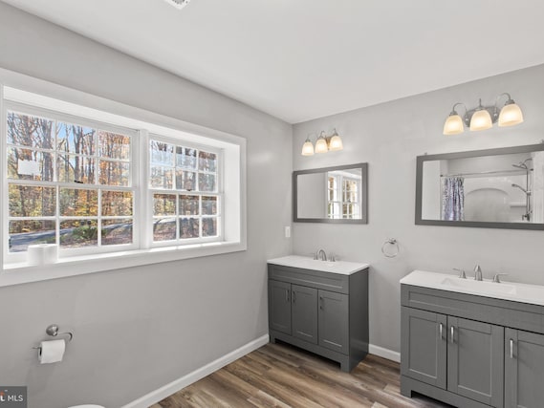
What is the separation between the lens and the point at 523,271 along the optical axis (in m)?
2.27

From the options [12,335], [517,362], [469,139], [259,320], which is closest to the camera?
[12,335]

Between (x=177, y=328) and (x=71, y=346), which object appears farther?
(x=177, y=328)

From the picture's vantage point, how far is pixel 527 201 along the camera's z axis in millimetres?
2239

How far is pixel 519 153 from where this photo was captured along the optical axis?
227 centimetres

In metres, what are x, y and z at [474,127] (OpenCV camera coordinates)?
(1.55, -0.59, 2.28)

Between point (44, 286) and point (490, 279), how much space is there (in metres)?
3.14

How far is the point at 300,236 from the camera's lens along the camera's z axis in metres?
3.55

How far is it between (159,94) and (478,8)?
2.08 meters

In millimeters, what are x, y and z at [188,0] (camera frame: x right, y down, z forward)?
(-421, -1029, 1474)

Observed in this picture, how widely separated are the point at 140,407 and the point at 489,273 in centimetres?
285

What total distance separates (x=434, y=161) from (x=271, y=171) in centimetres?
161

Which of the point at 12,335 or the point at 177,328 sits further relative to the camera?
the point at 177,328

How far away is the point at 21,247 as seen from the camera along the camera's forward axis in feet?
5.70

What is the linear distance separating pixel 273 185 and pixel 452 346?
2.15m

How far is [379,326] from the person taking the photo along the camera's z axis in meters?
2.94

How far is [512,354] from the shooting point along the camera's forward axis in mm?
1909

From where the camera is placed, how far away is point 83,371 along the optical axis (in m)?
1.81

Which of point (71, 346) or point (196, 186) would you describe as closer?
point (71, 346)

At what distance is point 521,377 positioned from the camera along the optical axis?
6.20 feet

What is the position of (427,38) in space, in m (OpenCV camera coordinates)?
(0.98, -1.04, 1.87)

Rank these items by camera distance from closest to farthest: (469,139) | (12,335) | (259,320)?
1. (12,335)
2. (469,139)
3. (259,320)

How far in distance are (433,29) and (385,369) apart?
2713 millimetres
